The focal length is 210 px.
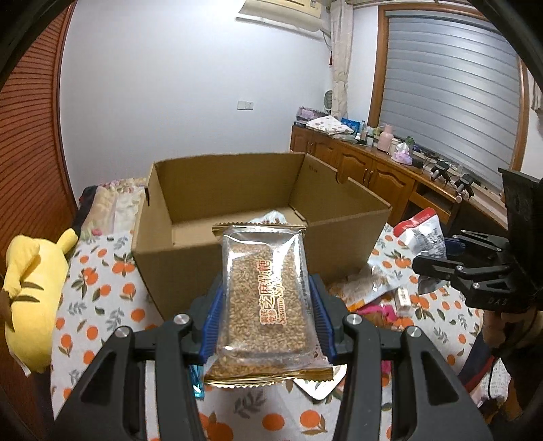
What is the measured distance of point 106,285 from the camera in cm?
22.9

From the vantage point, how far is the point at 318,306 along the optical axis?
0.092m

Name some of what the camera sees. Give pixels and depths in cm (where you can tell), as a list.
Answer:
- yellow plush toy (31,288)
- wooden cabinet (373,170): 139.6 cm
- white packet (272,217)
- open cardboard box (189,268): 16.3 cm
- clear-wrapped sesame candy bar (268,299)

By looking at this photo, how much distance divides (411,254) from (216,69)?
6.752 feet

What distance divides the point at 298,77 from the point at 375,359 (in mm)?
2500

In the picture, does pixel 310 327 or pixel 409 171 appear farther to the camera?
pixel 409 171

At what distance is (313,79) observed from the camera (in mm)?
1957

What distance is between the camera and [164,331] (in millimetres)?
66

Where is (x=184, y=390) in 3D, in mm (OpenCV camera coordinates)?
(-25, 48, 43)

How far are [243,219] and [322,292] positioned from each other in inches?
12.50

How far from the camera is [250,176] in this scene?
396mm

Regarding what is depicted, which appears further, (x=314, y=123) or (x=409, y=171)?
(x=314, y=123)

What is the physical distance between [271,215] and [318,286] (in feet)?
0.989

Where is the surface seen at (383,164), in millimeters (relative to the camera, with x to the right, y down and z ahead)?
(820, -441, 1302)

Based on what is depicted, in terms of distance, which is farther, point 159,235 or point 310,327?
point 159,235

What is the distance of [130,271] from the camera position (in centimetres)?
26.1

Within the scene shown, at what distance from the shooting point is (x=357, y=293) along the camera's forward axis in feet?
0.843

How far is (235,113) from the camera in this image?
1.855m
